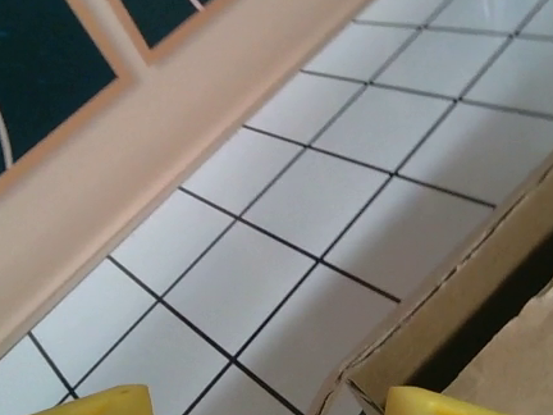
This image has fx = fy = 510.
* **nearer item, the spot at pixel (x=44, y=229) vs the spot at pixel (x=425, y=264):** spot at pixel (x=425, y=264)
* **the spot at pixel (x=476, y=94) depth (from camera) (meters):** 0.456
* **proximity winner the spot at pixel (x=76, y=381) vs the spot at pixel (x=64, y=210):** spot at pixel (x=76, y=381)
